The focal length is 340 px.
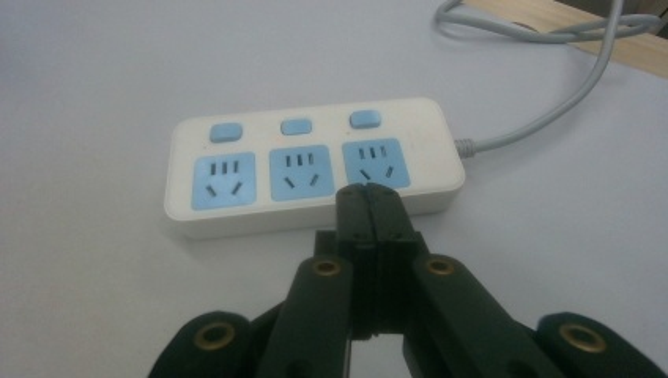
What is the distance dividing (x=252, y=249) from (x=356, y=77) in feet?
0.52

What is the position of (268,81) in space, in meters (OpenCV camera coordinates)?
(-0.051, -0.085, 0.269)

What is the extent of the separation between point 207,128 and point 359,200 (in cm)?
13.4

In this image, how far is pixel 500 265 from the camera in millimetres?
197

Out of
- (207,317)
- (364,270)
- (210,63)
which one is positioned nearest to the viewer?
(207,317)

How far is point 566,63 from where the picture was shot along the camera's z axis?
0.941ft

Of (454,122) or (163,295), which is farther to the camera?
(454,122)

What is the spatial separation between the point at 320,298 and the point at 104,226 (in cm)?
19.7

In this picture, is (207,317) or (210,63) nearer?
(207,317)

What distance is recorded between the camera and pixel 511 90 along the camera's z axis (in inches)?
10.64

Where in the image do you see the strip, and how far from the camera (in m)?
[311,169], 0.193 m

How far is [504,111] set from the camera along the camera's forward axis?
26.0 centimetres

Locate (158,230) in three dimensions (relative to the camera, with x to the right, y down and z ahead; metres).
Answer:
(-0.105, 0.025, 0.205)

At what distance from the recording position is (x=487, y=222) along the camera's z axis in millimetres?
210

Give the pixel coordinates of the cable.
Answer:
(549, 38)

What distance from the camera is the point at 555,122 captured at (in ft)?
0.83

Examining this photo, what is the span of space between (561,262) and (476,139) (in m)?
0.10

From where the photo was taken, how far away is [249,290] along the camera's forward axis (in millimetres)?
188

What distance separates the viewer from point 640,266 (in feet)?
0.65
